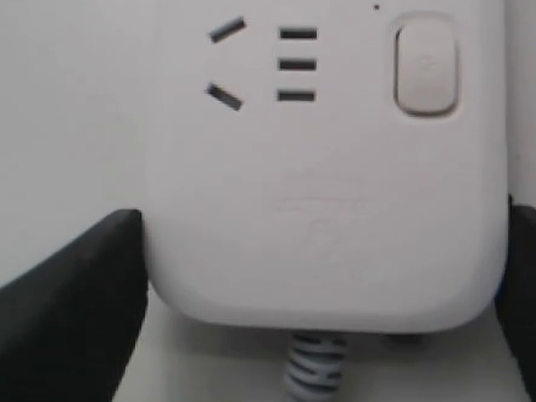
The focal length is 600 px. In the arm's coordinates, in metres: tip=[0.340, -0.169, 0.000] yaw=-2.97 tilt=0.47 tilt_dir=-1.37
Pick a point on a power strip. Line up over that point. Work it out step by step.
Power strip: at (320, 156)
Where the gripper would land: (326, 275)
Error right in the picture ~ -0.001 m
Error up in the picture ~ 0.024 m
Picture right, in the arm's axes = (cos(yaw), sin(yaw)) = (cos(-2.97), sin(-2.97)) = (-0.985, -0.171)
Picture up, in the arm's axes = (-sin(yaw), cos(yaw)) = (0.171, -0.985)
Move = error right * picture right + error up * picture up = -0.001 * (-0.985, -0.171) + 0.024 * (0.171, -0.985) = (0.005, -0.023) m
New position = tip + move = (0.340, -0.169) + (0.005, -0.023) = (0.345, -0.192) m
Length of the move = sqrt(0.005**2 + (-0.023)**2) = 0.024 m
Lined up before moving (within 0.02 m)? 0.024 >= 0.02, so no
